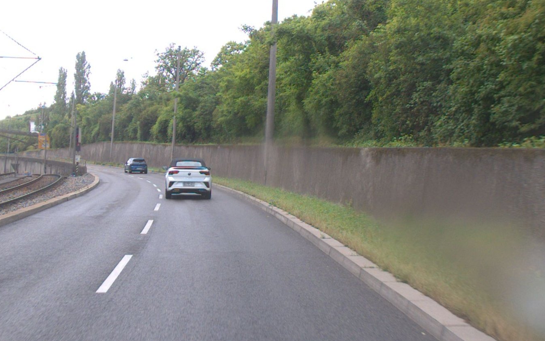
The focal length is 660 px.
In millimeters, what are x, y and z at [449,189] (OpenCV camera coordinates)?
(2658, 272, 10088)

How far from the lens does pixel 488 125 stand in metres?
13.6

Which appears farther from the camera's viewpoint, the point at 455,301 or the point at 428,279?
the point at 428,279

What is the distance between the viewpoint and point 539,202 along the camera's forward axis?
7493 millimetres

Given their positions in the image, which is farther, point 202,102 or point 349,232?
point 202,102

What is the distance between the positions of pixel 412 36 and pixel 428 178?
4511 millimetres

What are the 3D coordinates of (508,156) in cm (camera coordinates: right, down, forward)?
(293, -18, 838)

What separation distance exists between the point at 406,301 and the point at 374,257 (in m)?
2.40

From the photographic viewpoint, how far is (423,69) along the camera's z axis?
15151mm

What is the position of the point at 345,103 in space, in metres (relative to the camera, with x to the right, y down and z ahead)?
(2.24, -1.97, 20.41)

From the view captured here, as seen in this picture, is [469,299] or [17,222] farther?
[17,222]

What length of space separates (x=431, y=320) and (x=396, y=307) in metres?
0.87

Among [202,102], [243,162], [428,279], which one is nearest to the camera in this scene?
[428,279]

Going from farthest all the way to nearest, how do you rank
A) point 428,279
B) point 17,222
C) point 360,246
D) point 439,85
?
point 17,222 > point 439,85 > point 360,246 > point 428,279

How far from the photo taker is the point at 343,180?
17.1 metres

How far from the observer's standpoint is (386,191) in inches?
524

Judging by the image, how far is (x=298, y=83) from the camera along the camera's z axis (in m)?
27.6

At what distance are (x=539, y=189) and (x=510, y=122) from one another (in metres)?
3.92

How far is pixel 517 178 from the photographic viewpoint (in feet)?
26.4

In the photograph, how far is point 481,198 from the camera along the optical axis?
29.5ft

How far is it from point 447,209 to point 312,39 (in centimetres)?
1829

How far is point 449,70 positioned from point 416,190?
12.6 feet

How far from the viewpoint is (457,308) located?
6289 mm
